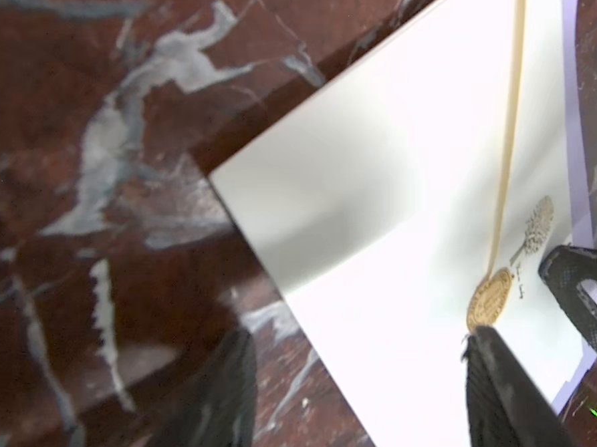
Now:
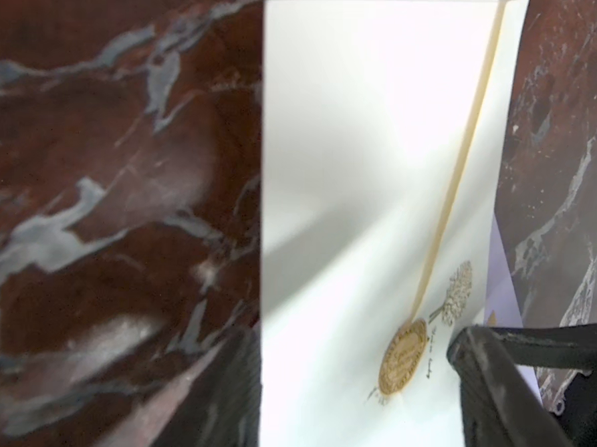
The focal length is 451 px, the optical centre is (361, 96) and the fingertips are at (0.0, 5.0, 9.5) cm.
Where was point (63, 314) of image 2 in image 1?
[196, 138]
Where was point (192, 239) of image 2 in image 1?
[308, 87]
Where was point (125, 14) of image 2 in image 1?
out of view
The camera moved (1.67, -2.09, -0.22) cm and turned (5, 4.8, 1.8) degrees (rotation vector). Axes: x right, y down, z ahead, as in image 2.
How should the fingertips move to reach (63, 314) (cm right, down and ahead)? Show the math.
In image 1: (196, 138)
Lens distortion: small, but non-square pixels can throw off triangulation
Depth ≈ 7.9 cm
Right of the camera ≈ -5.2 cm
Down from the camera ≈ 3.6 cm
Offset = (right, down, depth) - fingertips = (-5.2, 3.6, 7.9) - (0.0, 5.0, 9.5) = (-5.2, -1.4, -1.6) cm
Between the fingers? no
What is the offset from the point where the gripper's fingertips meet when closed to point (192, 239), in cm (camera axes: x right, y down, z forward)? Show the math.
In image 1: (308, 87)
Lens distortion: small
Corrected for the turn = (308, 87) rotated by (-5, -4.8, -1.8) degrees = (269, 129)
Shift in y = 129 - 239 = -110 px
Pixels from centre = 129 - 96 = 33 px
Depth = (focal length · move down - pixels from centre · move ahead) / shift = (451 · (-2.09) - 33 · (-0.22)) / (-110) = (-942.59 - (-7.26)) / (-110) = -935.33 / (-110) = 8.5 cm
Right of the camera ≈ -3.2 cm
Down from the camera ≈ 2.5 cm
Offset = (right, down, depth) - fingertips = (-3.2, 2.5, 8.5) - (0.0, 5.0, 9.5) = (-3.2, -2.5, -1.0) cm
Between the fingers? no
